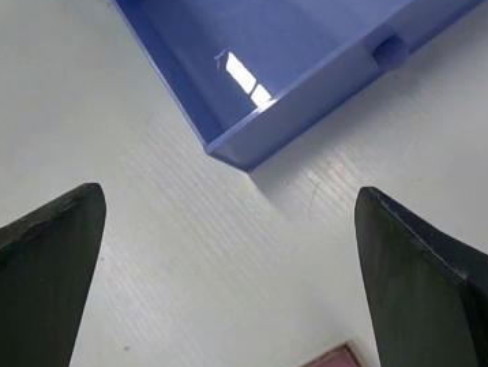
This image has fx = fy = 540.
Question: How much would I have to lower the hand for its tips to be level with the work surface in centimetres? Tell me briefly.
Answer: The fingertips are 18.7cm off the work surface.

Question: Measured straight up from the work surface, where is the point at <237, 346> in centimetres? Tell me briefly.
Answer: Measured up from the work surface, the point at <237, 346> is at 0.0cm.

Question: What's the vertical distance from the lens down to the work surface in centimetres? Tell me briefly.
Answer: The lens's height over the work surface is 32.8cm.

